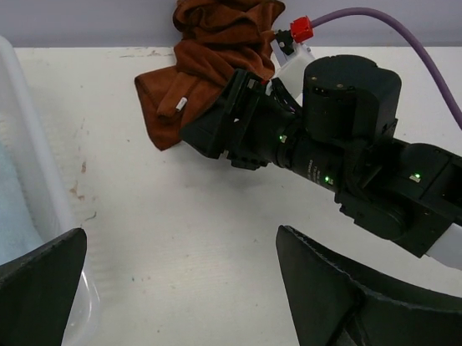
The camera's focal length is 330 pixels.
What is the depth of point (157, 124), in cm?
45.0
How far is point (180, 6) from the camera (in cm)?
44.8
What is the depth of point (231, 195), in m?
0.436
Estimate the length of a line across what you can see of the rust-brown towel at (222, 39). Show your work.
Physical span ≈ 25.8 cm
Opposite edges: (139, 98), (278, 1)
Span in pixels = sqrt((278 - 139)^2 + (98 - 1)^2) = 169 px
